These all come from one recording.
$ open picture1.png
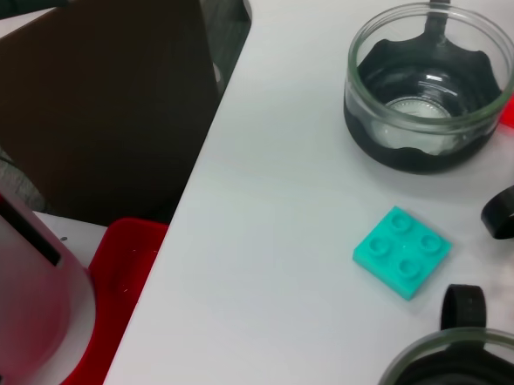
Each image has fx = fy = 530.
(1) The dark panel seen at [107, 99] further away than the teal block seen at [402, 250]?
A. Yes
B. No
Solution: A
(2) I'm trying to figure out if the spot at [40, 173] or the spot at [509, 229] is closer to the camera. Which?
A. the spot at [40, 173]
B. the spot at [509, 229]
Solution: B
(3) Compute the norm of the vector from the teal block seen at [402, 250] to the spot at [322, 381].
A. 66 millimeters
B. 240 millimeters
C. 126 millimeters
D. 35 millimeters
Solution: A
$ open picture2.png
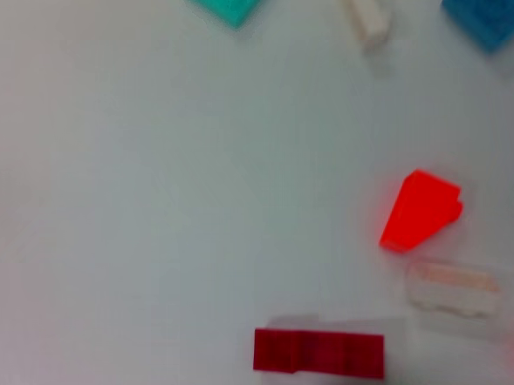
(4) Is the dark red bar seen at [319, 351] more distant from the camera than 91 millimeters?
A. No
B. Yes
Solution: B
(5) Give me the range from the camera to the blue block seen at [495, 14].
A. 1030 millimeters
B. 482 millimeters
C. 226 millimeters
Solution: C
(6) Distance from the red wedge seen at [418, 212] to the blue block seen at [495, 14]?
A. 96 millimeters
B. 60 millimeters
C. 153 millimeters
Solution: A
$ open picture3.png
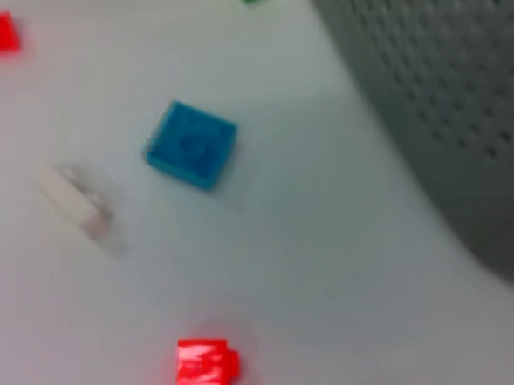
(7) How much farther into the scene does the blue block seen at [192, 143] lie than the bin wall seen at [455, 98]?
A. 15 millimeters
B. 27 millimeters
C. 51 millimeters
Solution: C
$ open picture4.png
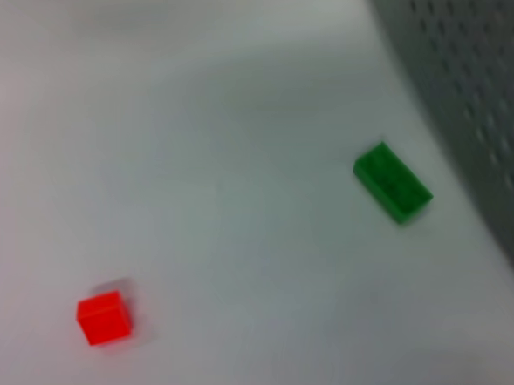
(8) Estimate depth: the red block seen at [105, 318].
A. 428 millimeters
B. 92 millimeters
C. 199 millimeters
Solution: C
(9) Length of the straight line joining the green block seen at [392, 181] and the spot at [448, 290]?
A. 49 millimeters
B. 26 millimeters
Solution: A
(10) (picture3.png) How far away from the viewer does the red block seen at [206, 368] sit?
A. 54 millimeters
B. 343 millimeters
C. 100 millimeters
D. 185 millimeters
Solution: D
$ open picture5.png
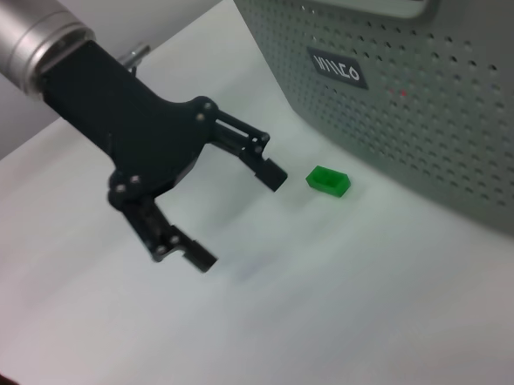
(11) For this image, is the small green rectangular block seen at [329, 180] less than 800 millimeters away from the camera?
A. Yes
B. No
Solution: A
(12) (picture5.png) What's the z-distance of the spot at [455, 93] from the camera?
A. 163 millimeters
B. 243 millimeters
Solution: B
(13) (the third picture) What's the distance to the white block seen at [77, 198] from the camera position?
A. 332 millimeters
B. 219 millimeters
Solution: B
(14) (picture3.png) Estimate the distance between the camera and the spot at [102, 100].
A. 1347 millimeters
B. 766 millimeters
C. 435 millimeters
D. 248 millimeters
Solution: D
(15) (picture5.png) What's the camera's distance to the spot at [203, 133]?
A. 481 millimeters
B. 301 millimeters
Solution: B
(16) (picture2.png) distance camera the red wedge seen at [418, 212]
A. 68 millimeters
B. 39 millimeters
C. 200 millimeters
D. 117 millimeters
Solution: C
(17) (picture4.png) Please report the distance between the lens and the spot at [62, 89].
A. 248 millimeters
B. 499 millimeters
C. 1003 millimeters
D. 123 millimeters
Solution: A
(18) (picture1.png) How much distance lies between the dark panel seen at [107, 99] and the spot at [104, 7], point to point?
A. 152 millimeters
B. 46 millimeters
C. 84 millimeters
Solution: A
